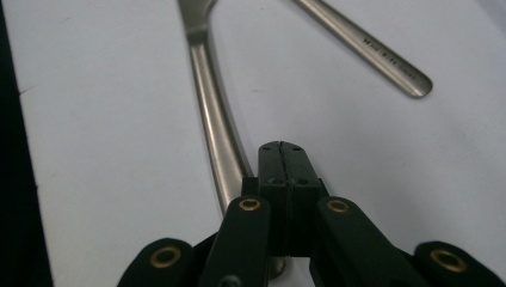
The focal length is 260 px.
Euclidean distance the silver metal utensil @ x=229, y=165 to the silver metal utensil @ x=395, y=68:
8.9 centimeters
